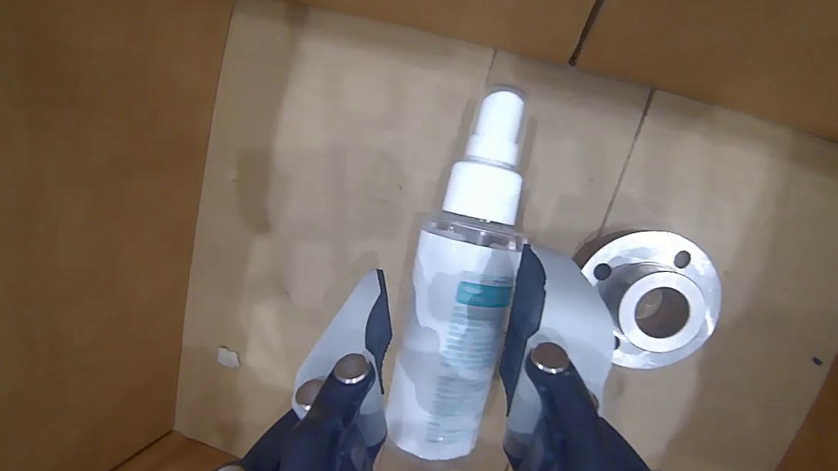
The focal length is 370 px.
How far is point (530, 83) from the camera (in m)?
0.144
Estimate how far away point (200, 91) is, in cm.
15.2
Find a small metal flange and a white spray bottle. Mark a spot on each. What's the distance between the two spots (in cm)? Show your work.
Small metal flange: at (632, 274), depth ≈ 13.6 cm
White spray bottle: at (466, 259), depth ≈ 12.2 cm
Difference in the image plane ≈ 6.2 cm
Depth difference = 13.6 - 12.2 = 1.4 cm
Distance = √(difference in the image plane² + depth difference²) = √(6.2² + 1.4²) = 6.4 cm
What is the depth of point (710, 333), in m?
0.137
